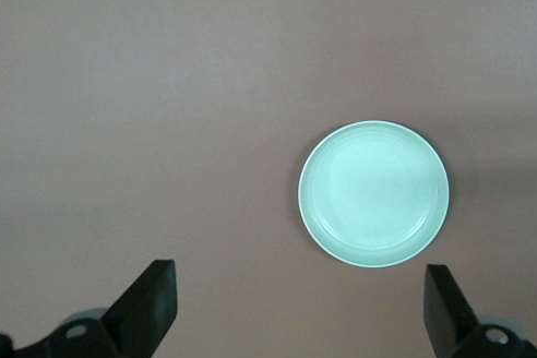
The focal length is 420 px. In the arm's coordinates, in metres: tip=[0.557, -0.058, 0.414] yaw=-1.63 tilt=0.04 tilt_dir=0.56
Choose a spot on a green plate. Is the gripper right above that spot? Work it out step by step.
Green plate: at (373, 193)
Spot straight below the gripper: (327, 153)
Error right in the image ≈ 0.062 m
Error up in the image ≈ -0.057 m
Image right, in the arm's axes = (cos(yaw), sin(yaw)) = (cos(-1.63), sin(-1.63)) = (-0.059, -0.998)
Image up, in the arm's axes = (-sin(yaw), cos(yaw)) = (0.998, -0.059)
Move = error right · image right + error up · image up = 0.062 · (-0.059, -0.998) + (-0.057) · (0.998, -0.059) = (-0.061, -0.059) m
Target = tip + move = (0.557, -0.058) + (-0.061, -0.059) = (0.496, -0.117) m
Distance to move = √((-0.061)² + (-0.059)²) = 0.085 m
Lined up (within 0.02 m)? 0.085 ≥ 0.02, so no
